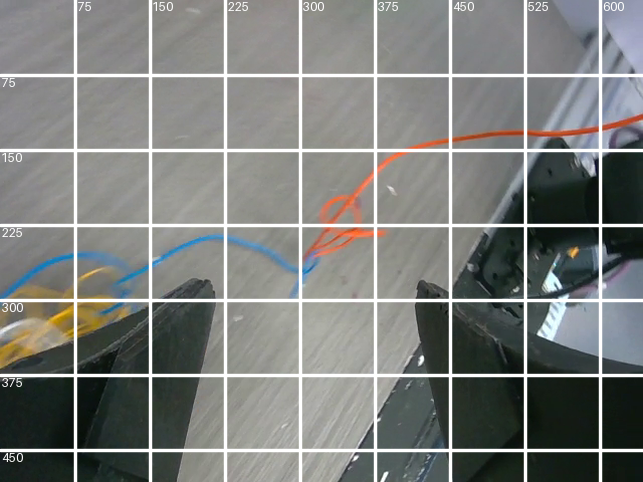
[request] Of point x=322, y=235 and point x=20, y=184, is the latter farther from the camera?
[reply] no
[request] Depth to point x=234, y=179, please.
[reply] It's roughly 10.5 inches from the lens.
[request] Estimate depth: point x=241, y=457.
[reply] 9.6 inches, roughly.
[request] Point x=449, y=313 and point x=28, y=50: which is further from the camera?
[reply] The more distant is point x=28, y=50.
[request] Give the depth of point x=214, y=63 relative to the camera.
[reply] The depth is 10.7 inches.
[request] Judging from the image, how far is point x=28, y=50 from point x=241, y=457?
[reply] Somewhere around 10.7 inches.
